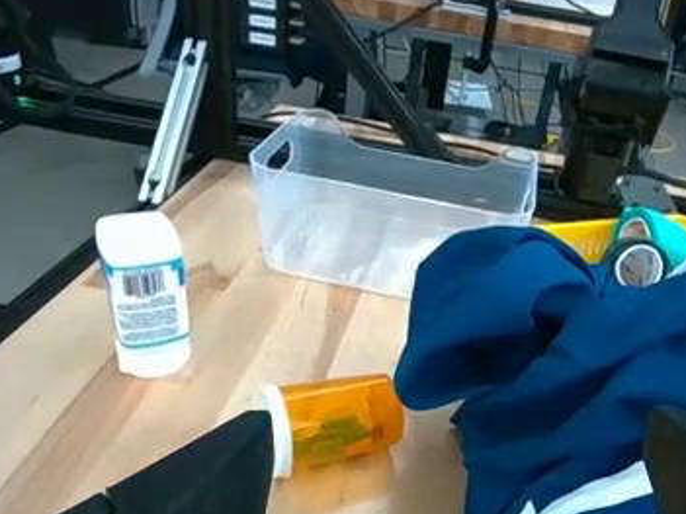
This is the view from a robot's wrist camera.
Relative to the end effector, the small white labelled bottle at (147, 292) falls on the left.
To bring the tool in line with the garment at (614, 409), nudge it right.
The small white labelled bottle at (147, 292) lies ahead of the gripper tips, along the gripper axis, by 21 centimetres.
